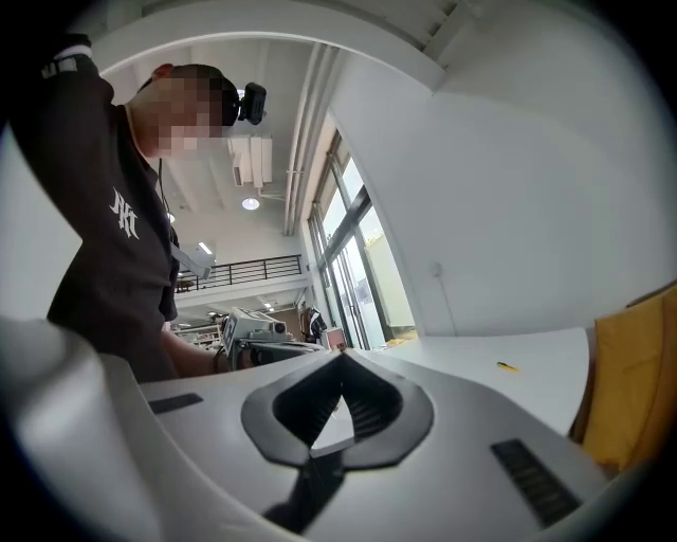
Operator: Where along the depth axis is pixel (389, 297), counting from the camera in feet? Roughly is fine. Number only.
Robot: 7
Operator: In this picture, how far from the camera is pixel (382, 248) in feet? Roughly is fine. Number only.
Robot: 7
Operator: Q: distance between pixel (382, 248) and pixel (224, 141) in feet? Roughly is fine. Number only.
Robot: 16
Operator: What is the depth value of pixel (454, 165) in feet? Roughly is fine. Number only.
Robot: 3
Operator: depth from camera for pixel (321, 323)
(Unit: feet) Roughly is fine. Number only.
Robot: 14
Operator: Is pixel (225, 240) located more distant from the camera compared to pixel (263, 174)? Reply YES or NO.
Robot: YES
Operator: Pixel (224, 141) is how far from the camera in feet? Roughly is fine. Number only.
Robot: 10
